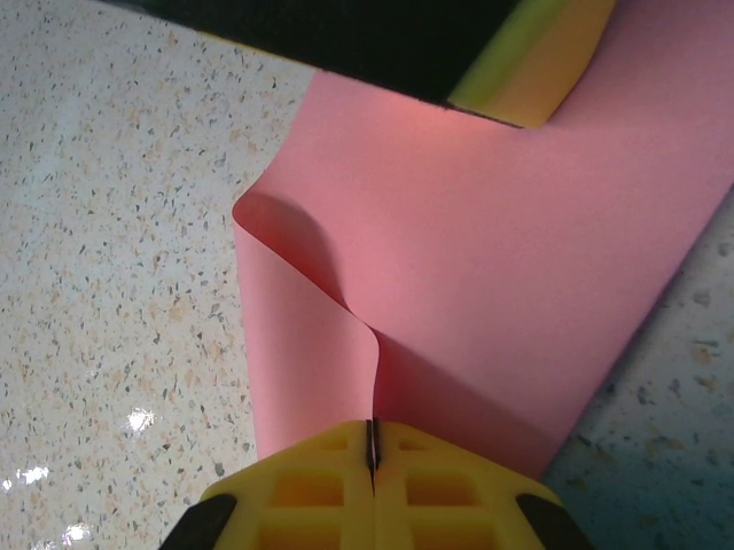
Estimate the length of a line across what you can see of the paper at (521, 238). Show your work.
Real span ≈ 10.4 cm
Opposite edges: (235, 238), (694, 238)
Span in pixels = 694 − 235 = 459 px
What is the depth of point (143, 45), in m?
0.163
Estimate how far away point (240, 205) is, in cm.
12.7
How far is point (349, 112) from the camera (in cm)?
11.1
